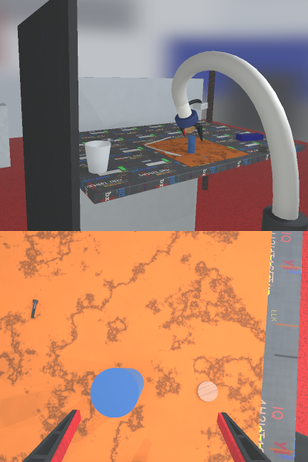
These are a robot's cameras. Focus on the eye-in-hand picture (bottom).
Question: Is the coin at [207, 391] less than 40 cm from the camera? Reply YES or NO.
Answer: YES

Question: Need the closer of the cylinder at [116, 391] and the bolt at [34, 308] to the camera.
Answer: cylinder

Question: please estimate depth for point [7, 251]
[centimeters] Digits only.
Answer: 18.9

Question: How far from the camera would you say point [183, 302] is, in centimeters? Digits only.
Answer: 18.4

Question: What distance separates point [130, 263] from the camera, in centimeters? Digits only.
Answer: 18.9

